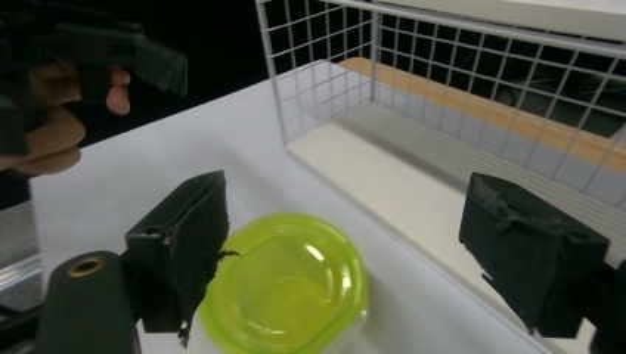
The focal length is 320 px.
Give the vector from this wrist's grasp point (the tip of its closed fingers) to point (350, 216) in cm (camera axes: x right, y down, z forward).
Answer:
(2.9, 2.9, 20.4)

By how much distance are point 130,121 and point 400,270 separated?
626 millimetres

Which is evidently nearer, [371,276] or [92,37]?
[92,37]

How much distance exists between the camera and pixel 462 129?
1.249 ft

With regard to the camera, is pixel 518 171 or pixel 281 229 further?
pixel 518 171

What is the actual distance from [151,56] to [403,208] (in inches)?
9.22

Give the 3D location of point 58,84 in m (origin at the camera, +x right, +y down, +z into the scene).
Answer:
(-0.164, -0.060, 0.206)

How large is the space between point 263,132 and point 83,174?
0.769ft

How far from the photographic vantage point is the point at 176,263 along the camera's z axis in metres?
0.069

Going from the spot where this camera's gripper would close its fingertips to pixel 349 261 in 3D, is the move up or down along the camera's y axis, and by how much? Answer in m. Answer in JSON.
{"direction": "down", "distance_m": 0.045}

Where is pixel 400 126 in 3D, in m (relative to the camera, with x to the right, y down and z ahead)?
(0.111, -0.065, 0.400)

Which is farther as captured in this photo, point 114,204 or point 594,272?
point 114,204

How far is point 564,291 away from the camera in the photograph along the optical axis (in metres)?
0.061

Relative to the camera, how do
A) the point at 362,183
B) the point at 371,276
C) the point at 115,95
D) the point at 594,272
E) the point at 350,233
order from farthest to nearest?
the point at 362,183 → the point at 350,233 → the point at 371,276 → the point at 115,95 → the point at 594,272

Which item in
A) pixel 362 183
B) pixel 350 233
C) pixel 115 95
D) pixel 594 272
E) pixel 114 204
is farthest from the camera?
pixel 114 204

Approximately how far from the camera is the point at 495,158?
0.337 m

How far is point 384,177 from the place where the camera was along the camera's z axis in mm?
332

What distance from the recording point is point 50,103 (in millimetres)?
206

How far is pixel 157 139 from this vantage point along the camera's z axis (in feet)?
1.492

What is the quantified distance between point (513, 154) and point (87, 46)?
381 mm

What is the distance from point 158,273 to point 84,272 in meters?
0.013

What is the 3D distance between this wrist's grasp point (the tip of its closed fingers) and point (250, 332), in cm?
11.6

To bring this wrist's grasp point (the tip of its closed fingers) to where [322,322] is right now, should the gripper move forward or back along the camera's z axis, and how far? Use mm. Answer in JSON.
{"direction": "forward", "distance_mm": 68}

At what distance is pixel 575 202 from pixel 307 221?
0.242 metres

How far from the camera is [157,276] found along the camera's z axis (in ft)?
0.223

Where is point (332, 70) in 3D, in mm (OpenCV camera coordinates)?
(38, -194, 577)

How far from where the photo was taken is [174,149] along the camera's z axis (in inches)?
17.00
